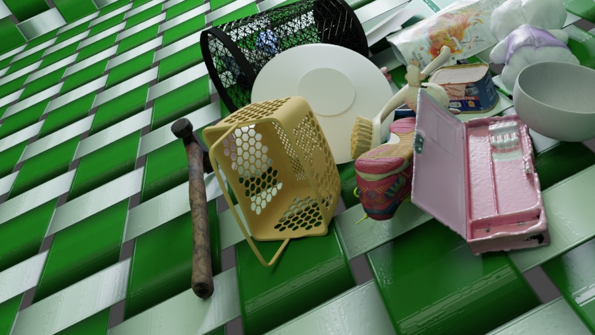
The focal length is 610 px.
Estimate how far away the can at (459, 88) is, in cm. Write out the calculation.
Opposite edges: (429, 81), (493, 81)
True size parallel to the image plane ≈ 9.9 cm
Size in the image = 493 - 429 = 64 px
Depth = focal length · true size / size in the image = 610 · 9.9 / 64 = 94.4 cm
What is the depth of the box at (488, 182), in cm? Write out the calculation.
Opposite edges: (420, 91), (548, 243)
True size parallel to the image plane ≈ 24.5 cm
Size in the image = √((548 - 420)² + (243 - 91)²) = 199 px
Depth = focal length · true size / size in the image = 610 · 24.5 / 199 = 75.1 cm
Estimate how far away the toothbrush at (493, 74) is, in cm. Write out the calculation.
Opposite edges: (457, 61), (512, 97)
True size parallel to the image plane ≈ 10.8 cm
Size in the image = √((512 - 457)² + (97 - 61)²) = 66 px
Depth = focal length · true size / size in the image = 610 · 10.8 / 66 = 99.8 cm
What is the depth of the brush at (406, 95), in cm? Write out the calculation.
Opposite edges: (448, 47), (351, 158)
True size parallel to the image plane ≈ 23.2 cm
Size in the image = √((448 - 351)² + (158 - 47)²) = 147 px
Depth = focal length · true size / size in the image = 610 · 23.2 / 147 = 96.3 cm
